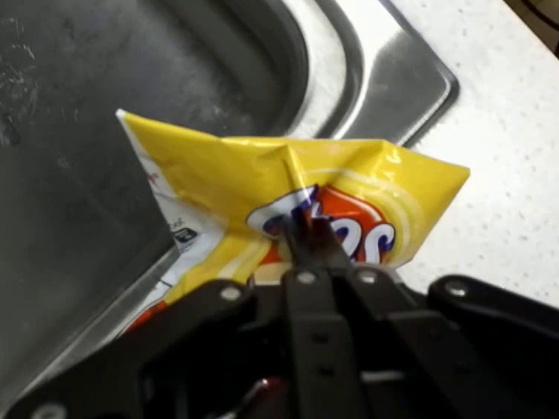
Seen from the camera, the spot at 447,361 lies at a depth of 0.096m.
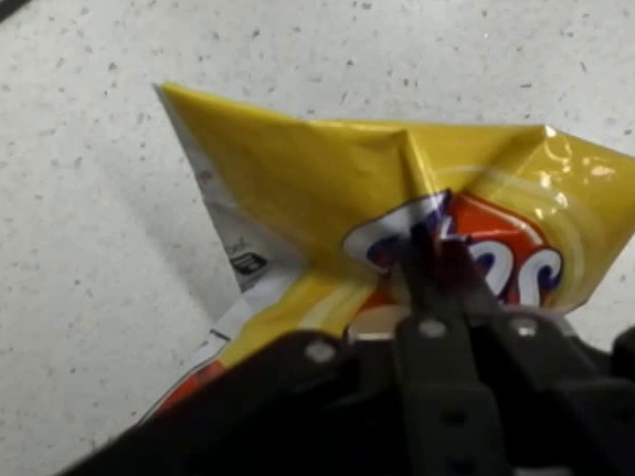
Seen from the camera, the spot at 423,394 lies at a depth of 0.104m.
